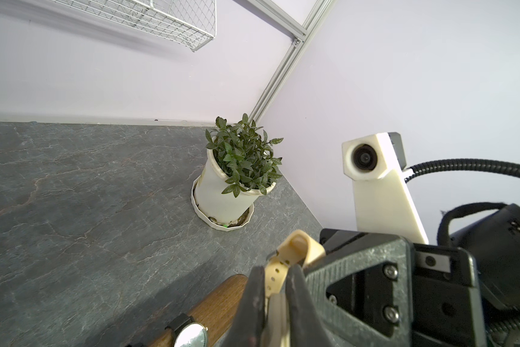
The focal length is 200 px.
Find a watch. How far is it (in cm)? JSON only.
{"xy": [188, 331], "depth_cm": 24.2}
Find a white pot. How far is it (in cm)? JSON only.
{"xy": [222, 206], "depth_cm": 43.5}
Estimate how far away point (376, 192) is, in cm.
13.3
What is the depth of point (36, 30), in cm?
34.4
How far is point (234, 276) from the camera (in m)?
0.331
